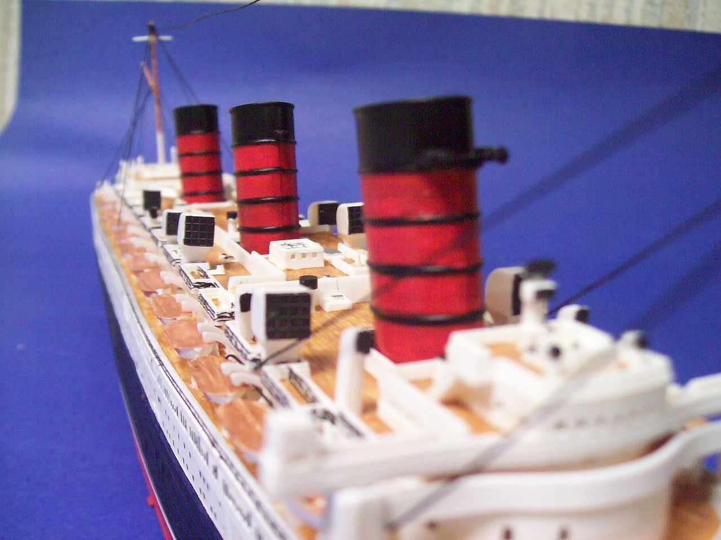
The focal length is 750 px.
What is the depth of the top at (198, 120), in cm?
22.8
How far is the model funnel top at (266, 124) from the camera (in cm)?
16.2
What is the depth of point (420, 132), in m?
0.091
